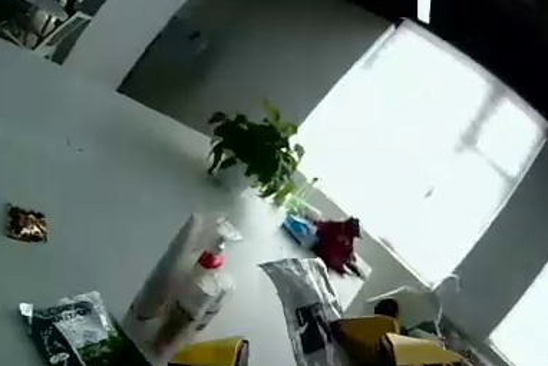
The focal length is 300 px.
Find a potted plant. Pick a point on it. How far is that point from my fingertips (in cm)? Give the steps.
Where the fingertips would meet: at (305, 317), depth ~ 12.4 cm
Potted plant: at (258, 147), depth ~ 102.1 cm
Ahead = object depth - fingertip depth = 102.1 - 12.4 = 89.7 cm
Right of the fingertips ~ -17.8 cm
Down from the fingertips ~ -23.3 cm
Straight-line distance = sqrt(ahead**2 + right**2 + down**2) = sqrt(89.7**2 + (-17.8)**2 + (-23.3)**2) = 94.4 cm
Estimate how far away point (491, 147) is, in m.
2.25
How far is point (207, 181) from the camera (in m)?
1.00
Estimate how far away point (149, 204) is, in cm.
58.1
